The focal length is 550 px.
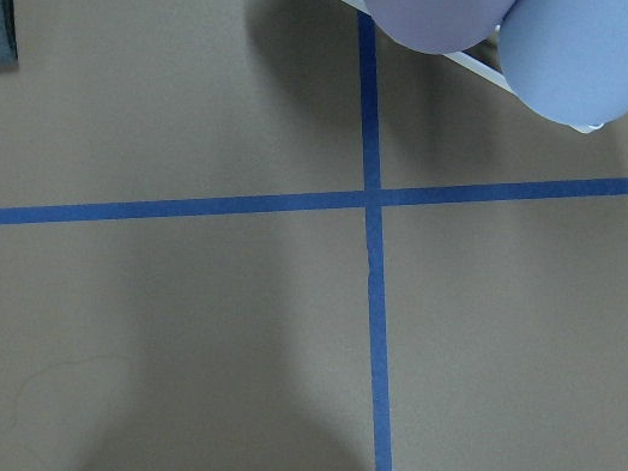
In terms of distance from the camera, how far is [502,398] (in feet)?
1.082

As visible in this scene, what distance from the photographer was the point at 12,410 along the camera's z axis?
35.1 centimetres

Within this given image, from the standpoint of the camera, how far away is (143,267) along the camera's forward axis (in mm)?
346

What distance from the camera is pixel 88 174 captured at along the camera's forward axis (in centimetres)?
34.8

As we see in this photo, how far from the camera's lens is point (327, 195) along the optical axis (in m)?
0.338

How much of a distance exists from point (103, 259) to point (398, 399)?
0.201 meters

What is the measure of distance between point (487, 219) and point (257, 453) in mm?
200

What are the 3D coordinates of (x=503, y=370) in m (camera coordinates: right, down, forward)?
(0.115, 0.082, 0.330)

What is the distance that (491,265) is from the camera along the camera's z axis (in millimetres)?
330

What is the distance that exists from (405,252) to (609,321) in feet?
0.421

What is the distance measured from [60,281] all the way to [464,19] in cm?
27.7

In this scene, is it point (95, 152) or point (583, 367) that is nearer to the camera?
point (583, 367)

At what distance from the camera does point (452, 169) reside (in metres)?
0.332

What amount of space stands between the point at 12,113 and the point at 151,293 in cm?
14.2

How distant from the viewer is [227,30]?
342 millimetres

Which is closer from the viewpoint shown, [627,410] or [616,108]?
[616,108]

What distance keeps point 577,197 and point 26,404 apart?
36.2 centimetres

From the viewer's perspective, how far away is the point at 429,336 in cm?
33.3

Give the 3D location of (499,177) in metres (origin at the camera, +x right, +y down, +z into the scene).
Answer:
(0.111, -0.035, 0.330)

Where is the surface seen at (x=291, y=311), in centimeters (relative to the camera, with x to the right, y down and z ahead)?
(-1.4, 4.6, 33.9)
